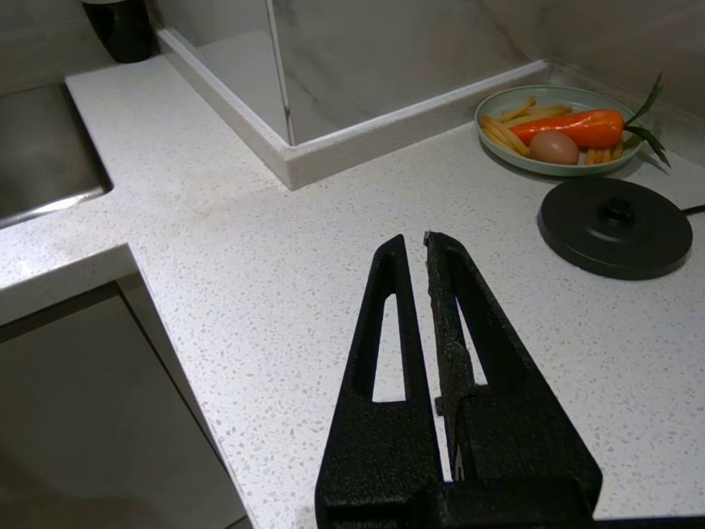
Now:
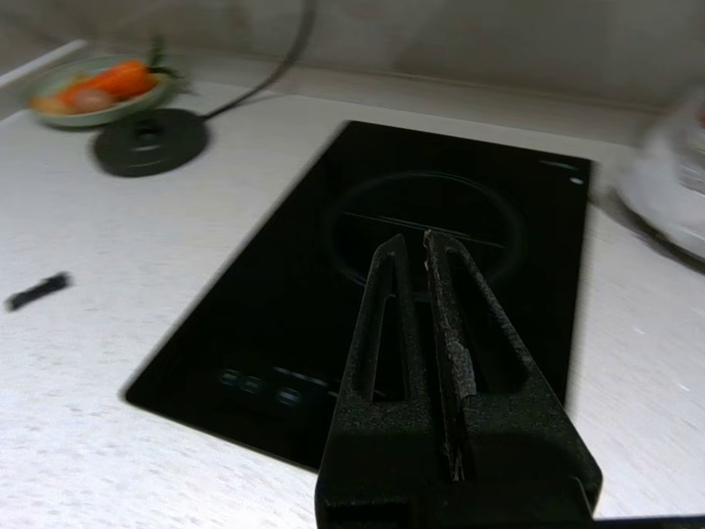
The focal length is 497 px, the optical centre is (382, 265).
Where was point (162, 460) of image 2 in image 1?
[292, 470]
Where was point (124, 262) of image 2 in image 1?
[240, 260]
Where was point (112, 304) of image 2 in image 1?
[232, 303]
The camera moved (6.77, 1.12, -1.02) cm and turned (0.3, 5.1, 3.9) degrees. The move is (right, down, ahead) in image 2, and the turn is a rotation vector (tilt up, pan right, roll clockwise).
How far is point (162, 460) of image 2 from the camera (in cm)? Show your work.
Same point in image 1: (292, 470)
Lens distortion: small
With the camera's turn undone = (292, 470) rotated by (-0.3, -5.1, -3.9) degrees = (260, 484)
Disparity in x = 260 - 162 = 98 px
Pixels from centre = 260 - 382 = -122 px
Depth = (focal length · move right - pixels from centre · move ahead) / disparity = (497 · 6.77 - (-122) · (-1.02)) / 98 = (3364.69 - 124.44) / 98 = 3240.25 / 98 = 33.1 cm
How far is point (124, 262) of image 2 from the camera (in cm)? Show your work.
Same point in image 1: (240, 260)
Lens distortion: small
With the camera's turn undone = (240, 260) rotated by (-0.3, -5.1, -3.9) degrees = (191, 274)
Disparity in x = 191 - 124 = 67 px
Pixels from centre = 191 - 382 = -191 px
Depth = (focal length · move right - pixels from centre · move ahead) / disparity = (497 · 6.77 - (-191) · (-1.02)) / 67 = (3364.69 - 194.82) / 67 = 3169.87 / 67 = 47.3 cm
